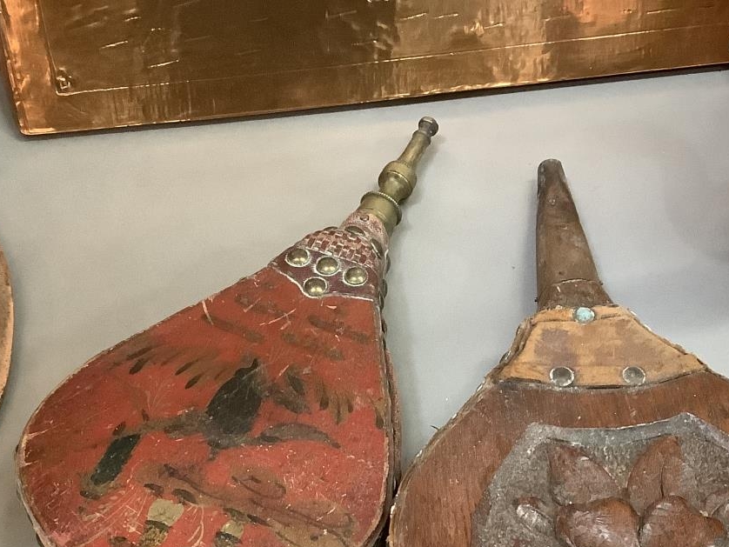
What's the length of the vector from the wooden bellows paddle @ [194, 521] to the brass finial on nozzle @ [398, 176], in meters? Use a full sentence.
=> The Euclidean distance from the wooden bellows paddle @ [194, 521] to the brass finial on nozzle @ [398, 176] measures 0.248 m.
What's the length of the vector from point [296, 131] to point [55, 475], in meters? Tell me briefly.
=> The Euclidean distance from point [296, 131] to point [55, 475] measures 0.310 m.
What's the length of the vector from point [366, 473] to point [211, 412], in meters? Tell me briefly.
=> The Euclidean distance from point [366, 473] to point [211, 412] measures 0.074 m.
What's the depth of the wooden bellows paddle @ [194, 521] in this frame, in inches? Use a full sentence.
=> The wooden bellows paddle @ [194, 521] lies at roughly 24.5 in from the camera.
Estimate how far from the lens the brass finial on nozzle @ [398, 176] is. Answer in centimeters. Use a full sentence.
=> The distance between the lens and the brass finial on nozzle @ [398, 176] is 77.9 cm.
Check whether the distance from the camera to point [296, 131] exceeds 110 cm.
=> no
